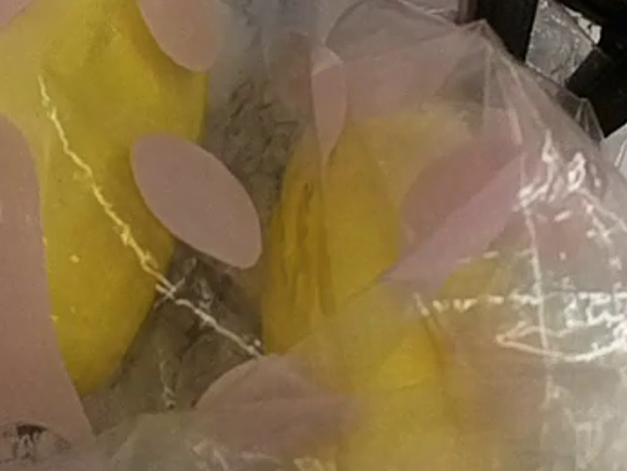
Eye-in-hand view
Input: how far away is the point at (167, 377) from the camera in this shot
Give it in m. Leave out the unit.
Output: 0.120
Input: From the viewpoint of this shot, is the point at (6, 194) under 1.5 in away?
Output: no
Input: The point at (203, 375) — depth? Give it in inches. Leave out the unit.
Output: 4.7
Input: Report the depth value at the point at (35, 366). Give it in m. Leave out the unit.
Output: 0.084
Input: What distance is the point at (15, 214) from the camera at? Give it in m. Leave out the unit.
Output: 0.083
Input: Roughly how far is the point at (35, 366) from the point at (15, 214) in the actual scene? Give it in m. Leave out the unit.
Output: 0.022
